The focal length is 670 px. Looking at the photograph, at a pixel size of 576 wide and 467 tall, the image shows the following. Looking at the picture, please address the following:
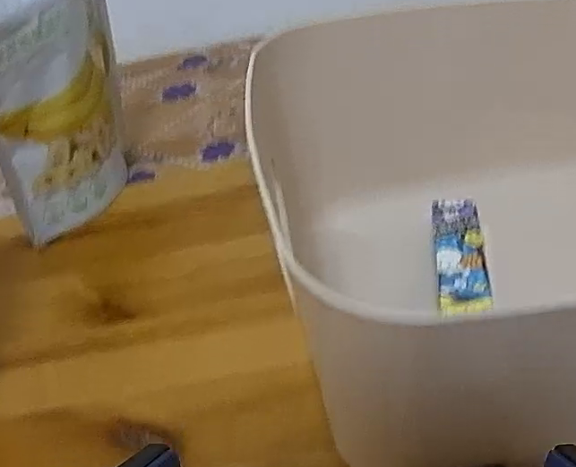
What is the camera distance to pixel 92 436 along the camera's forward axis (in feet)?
0.943

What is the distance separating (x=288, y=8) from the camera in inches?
22.94

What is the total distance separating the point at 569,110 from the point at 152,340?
25.9 centimetres

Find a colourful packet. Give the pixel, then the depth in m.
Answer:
[462,258], 0.306 m

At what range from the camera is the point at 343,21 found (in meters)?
0.310

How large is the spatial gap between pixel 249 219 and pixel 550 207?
6.84 inches

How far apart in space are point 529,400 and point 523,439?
2.8cm

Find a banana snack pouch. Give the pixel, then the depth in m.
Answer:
(52, 93), 0.362 m

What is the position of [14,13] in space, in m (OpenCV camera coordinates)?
(-0.148, -0.119, 0.324)

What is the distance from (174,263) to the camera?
37.0cm

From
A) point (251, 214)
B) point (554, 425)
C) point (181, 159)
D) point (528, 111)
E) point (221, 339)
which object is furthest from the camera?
point (181, 159)

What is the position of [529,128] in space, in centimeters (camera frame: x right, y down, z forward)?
(13.5, -6.1, 35.7)

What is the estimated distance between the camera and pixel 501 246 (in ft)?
1.122

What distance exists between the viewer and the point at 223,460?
0.270m

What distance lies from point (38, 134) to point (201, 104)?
0.167 m

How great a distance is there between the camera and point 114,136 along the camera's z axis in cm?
42.1

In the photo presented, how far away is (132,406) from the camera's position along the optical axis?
0.976 ft

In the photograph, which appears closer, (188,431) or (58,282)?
(188,431)

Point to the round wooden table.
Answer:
(116, 335)

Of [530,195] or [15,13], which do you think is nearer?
[15,13]
